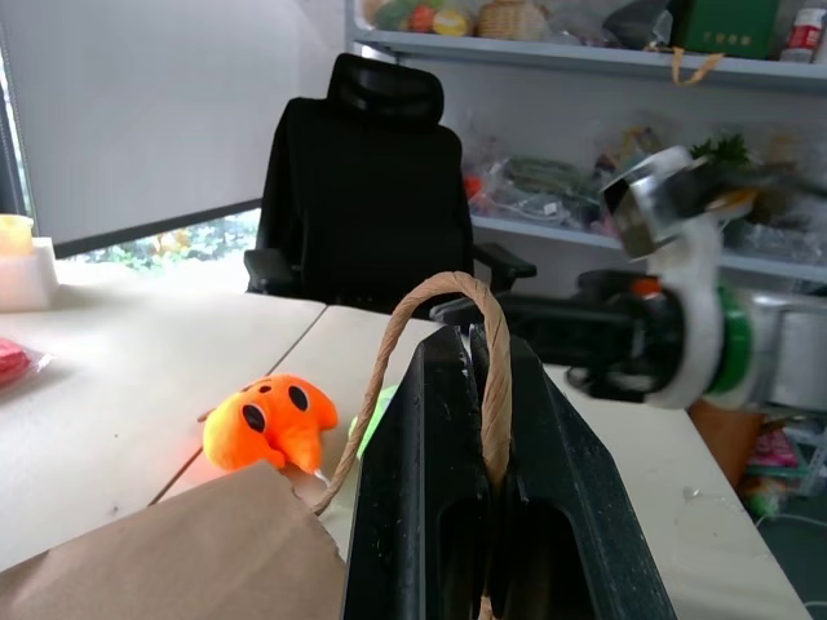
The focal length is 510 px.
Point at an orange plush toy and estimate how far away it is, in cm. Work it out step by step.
Position in the image: (274, 420)
Opposite edges: (208, 420), (337, 426)
Apparent size = sqrt((337 - 208)^2 + (426 - 420)^2) = 129 px
True size: about 9.0 cm
Depth = focal length * true size / apparent size = 510 * 9.0 / 129 = 35.6 cm
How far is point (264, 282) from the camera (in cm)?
95.2
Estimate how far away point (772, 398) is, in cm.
22.7
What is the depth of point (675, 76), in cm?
120.2
